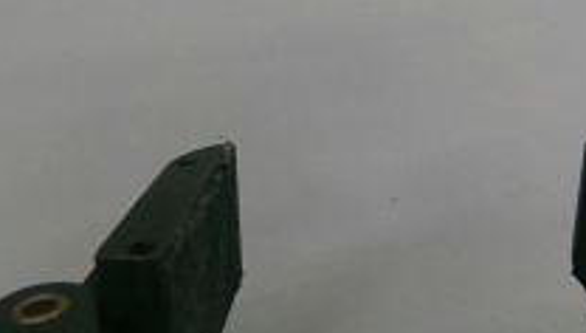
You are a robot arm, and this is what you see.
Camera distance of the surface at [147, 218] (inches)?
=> 3.1 in
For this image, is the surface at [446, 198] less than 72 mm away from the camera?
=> no
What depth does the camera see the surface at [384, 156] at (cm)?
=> 15.5 cm
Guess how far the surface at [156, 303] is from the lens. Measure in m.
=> 0.069 m
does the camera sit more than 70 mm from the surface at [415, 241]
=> yes
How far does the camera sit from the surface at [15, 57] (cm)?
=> 17.2 cm
